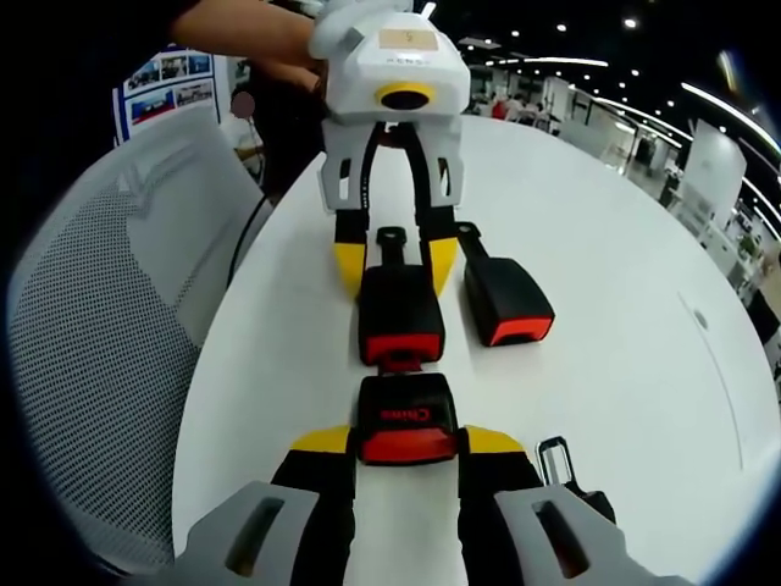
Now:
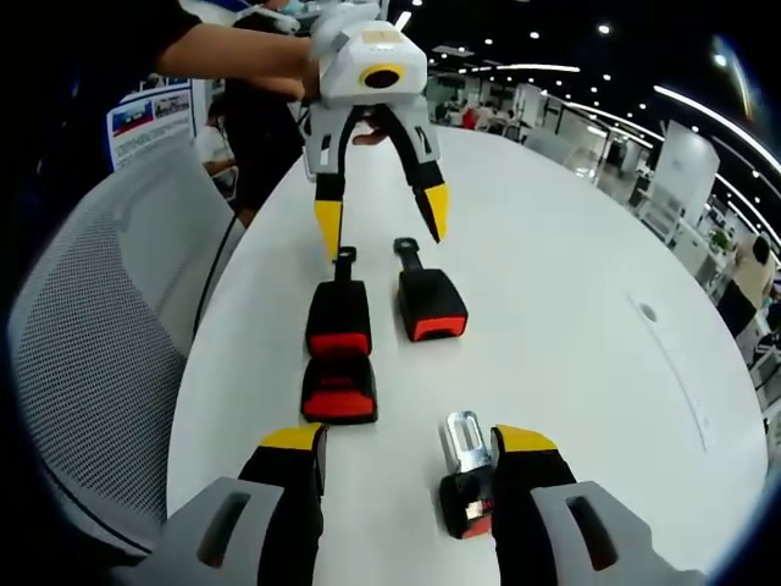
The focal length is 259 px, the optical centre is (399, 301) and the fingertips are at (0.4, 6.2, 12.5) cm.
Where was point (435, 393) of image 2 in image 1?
[517, 410]
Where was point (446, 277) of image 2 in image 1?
[520, 268]
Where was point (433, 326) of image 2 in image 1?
[515, 329]
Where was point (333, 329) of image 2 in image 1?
[396, 328]
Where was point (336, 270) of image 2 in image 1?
[382, 253]
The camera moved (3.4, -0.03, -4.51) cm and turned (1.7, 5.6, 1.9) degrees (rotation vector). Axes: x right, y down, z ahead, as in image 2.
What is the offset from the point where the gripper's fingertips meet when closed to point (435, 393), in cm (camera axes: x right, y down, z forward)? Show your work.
Same point in image 1: (517, 410)
Lens distortion: too large to triangulate
Estimated depth ≈ 19.2 cm
Right of the camera ≈ 2.8 cm
Down from the camera ≈ 7.2 cm
From the fingertips = (right, down, depth) − fingertips = (2.8, 7.2, 19.2) − (0.4, 6.2, 12.5) = (2.4, 1.0, 6.7) cm
If I closed now, would that point be between the fingertips? no
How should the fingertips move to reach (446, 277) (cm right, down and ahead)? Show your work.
Same point in image 1: (520, 268)
Lens distortion: too large to triangulate
Estimated depth ≈ 24.5 cm
Right of the camera = (x − centre x) × depth ÷ focal length = (446 − 399) × 24.5 ÷ 259 = 4.4 cm
Down from the camera = (y − centre y) × depth ÷ focal length = (277 − 301) × 24.5 ÷ 259 = -2.3 cm
From the fingertips = (right, down, depth) − fingertips = (4.4, -2.3, 24.5) − (0.4, 6.2, 12.5) = (4.0, -8.5, 12.0) cm
If I closed now, would that point be between the fingertips? no
